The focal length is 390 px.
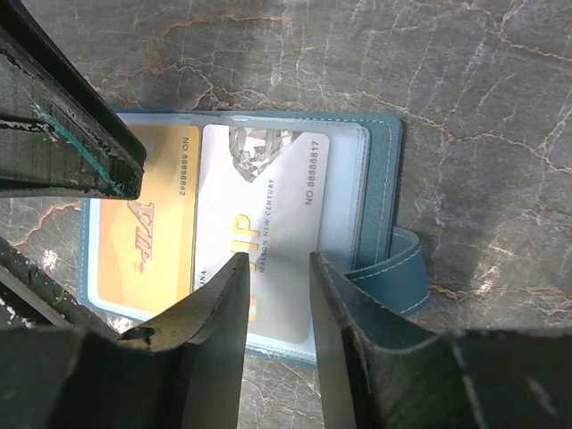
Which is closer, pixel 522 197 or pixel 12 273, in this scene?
pixel 522 197

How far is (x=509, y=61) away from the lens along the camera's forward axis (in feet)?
0.425

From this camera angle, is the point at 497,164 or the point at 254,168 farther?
the point at 254,168

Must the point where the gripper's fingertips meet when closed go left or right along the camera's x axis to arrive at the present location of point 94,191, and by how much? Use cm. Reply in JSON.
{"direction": "left", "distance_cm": 6.6}

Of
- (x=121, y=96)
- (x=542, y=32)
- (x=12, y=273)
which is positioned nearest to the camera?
(x=542, y=32)

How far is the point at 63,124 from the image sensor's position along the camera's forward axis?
0.405 ft

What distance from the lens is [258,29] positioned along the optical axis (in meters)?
0.163

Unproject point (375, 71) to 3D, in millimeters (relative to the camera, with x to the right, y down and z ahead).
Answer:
(34, -54, 146)

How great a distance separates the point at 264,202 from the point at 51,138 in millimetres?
78

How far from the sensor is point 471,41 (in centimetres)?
13.4

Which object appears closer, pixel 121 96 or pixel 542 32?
pixel 542 32

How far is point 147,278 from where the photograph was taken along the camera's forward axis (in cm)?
18.1

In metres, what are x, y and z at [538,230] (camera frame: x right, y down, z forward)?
(0.085, 0.005, 0.129)

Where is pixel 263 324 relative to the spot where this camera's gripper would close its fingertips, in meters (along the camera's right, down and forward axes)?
(-0.007, 0.029, 0.014)

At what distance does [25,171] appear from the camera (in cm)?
12.6

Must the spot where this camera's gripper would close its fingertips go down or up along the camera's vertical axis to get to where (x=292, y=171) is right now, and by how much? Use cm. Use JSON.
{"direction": "up", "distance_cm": 3.5}

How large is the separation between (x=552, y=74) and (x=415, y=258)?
7.5cm

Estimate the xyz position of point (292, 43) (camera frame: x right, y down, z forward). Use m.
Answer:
(0.003, -0.070, 0.158)

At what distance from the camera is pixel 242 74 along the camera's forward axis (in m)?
0.167

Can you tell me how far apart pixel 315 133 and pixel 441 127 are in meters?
0.046

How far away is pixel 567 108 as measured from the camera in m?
0.124

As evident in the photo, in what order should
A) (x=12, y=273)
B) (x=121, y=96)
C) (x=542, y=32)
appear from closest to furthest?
1. (x=542, y=32)
2. (x=121, y=96)
3. (x=12, y=273)

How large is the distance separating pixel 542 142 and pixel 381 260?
0.219 ft

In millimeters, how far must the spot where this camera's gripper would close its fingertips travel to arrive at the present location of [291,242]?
10

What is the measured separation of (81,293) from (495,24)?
0.725ft

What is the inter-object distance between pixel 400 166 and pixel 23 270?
9.74 inches

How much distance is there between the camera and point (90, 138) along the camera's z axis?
12.9 cm
